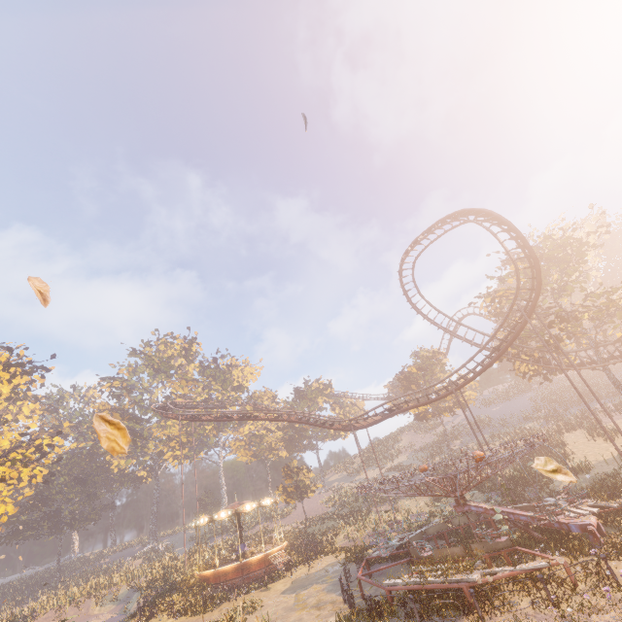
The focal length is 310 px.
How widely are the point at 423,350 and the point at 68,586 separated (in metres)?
61.3

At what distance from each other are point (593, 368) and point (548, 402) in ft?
75.0

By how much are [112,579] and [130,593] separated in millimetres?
4993

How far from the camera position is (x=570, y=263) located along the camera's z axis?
29.6 m

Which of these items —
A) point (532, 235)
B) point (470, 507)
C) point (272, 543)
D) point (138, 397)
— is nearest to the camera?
point (470, 507)

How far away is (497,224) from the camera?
24453 millimetres

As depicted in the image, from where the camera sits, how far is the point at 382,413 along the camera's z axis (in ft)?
94.8

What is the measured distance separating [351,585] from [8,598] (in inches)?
2378

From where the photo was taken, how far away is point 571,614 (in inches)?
321

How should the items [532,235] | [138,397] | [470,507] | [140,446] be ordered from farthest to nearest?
[138,397]
[140,446]
[532,235]
[470,507]

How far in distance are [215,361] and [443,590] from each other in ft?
237

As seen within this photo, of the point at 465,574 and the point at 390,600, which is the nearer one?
the point at 465,574

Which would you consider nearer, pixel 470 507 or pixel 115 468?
pixel 470 507

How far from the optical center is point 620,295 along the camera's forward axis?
27234 millimetres

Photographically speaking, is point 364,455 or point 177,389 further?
point 364,455

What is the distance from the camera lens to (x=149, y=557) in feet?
159

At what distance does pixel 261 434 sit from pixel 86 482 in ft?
102

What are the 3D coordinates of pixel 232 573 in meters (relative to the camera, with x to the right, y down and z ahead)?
(-6.10, 20.49, 24.23)

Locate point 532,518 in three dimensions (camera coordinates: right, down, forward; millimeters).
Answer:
(9687, 9090, 13625)

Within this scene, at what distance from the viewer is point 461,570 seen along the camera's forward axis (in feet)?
35.9

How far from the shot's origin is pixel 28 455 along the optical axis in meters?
24.4

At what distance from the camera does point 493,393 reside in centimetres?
7194

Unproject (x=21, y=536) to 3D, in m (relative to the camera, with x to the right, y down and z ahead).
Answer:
(-43.52, 34.01, 46.81)
